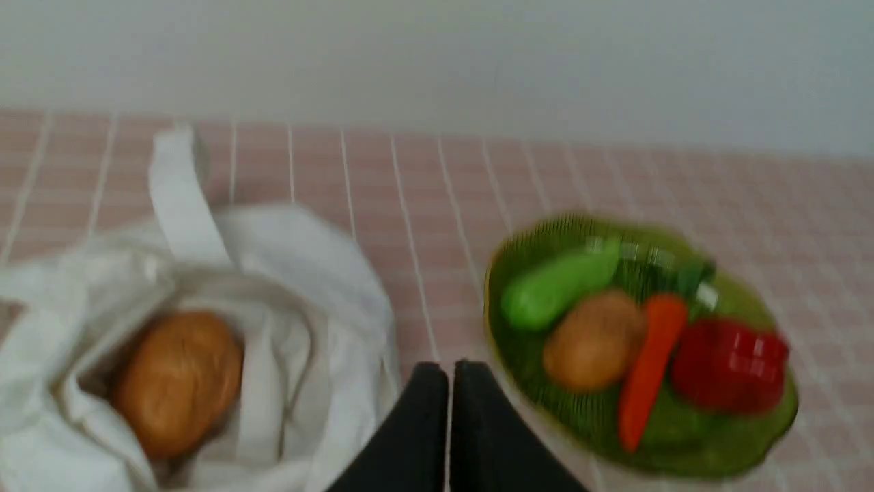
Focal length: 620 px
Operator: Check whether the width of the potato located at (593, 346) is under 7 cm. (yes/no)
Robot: yes
